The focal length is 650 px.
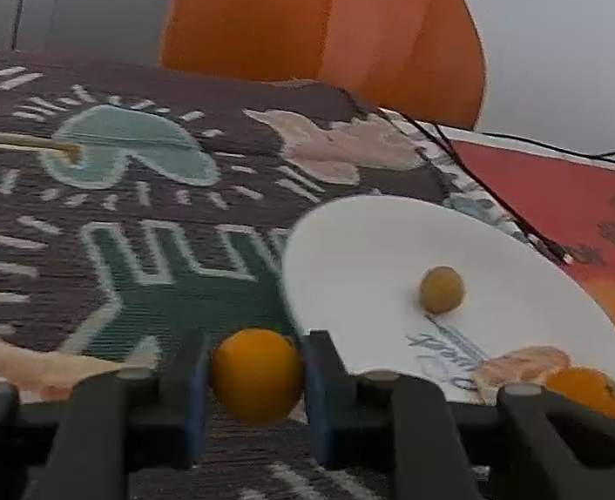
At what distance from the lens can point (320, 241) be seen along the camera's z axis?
1.090 ft

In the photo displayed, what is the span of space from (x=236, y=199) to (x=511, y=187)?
305mm

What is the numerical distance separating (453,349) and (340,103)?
32.0cm

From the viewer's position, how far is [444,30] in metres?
0.868

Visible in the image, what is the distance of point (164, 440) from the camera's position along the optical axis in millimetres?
96

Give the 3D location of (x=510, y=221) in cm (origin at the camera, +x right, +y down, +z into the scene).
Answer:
(15.5, -2.0, 47.9)

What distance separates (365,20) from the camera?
85.1 cm

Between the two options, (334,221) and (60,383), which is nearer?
(60,383)

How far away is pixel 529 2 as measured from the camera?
111.3 centimetres

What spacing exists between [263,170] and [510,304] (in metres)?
0.183

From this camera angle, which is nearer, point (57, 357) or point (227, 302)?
point (57, 357)

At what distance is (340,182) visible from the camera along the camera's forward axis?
45.7 cm

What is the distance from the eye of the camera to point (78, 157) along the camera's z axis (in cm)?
37.6

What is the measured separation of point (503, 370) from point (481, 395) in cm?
1.8

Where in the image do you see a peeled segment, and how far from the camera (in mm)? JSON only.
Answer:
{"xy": [8, 362], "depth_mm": 224}

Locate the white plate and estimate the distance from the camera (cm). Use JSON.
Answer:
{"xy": [356, 239], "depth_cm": 35.5}

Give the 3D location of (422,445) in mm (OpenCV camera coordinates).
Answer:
(16, 27, 84)

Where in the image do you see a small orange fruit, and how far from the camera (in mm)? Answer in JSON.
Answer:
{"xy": [256, 375], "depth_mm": 134}

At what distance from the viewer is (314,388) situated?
0.119 m

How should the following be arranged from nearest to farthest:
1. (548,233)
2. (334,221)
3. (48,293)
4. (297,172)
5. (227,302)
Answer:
(48,293) → (227,302) → (334,221) → (297,172) → (548,233)

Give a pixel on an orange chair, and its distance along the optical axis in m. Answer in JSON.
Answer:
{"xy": [330, 8], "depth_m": 0.836}
